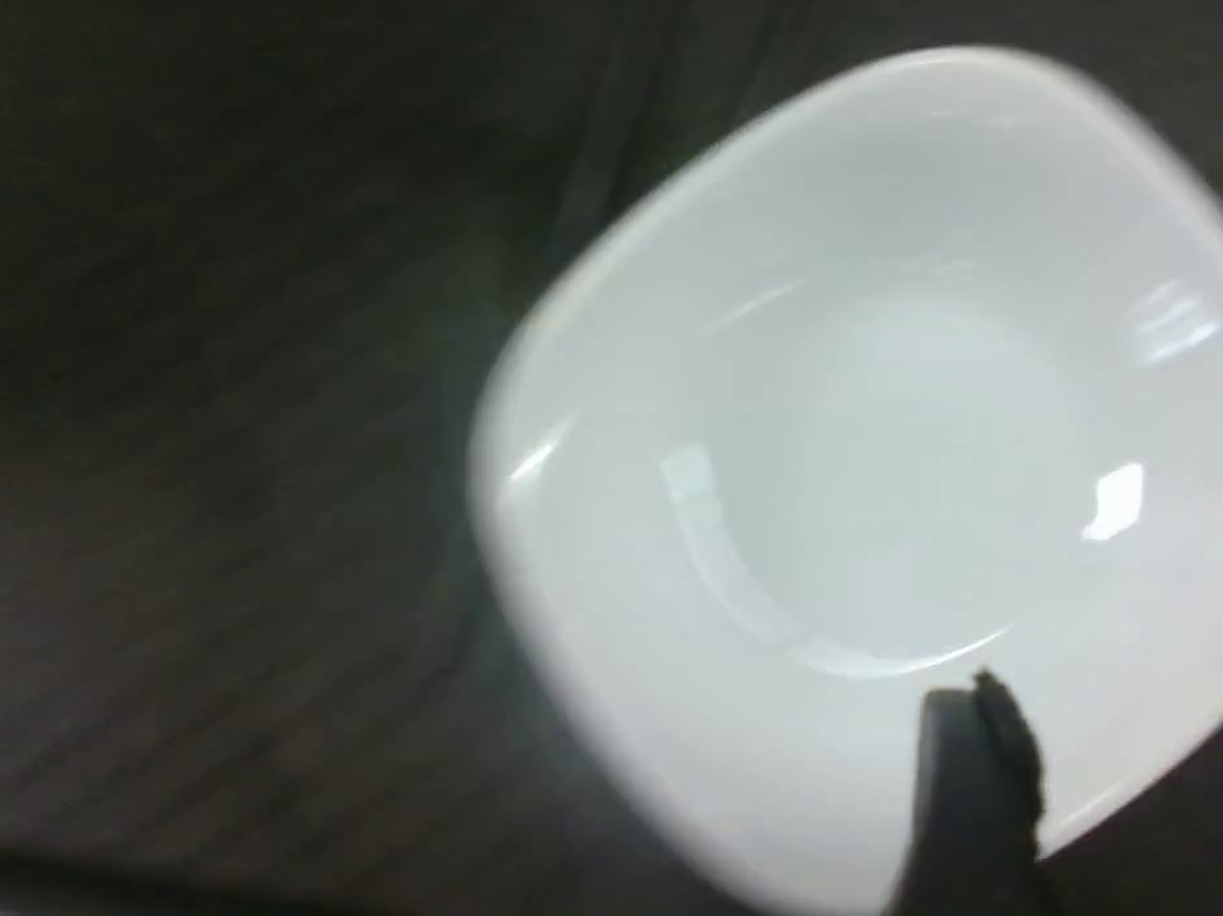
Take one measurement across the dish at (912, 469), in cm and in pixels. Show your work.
Real size ≈ 13.6 cm
Opposite edges: (688, 164), (1131, 800)
Size in pixels = √((1131 - 688)² + (800 - 164)²) = 775 px
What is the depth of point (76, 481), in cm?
24.8
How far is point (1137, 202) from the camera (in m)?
0.213
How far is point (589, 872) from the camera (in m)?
0.232
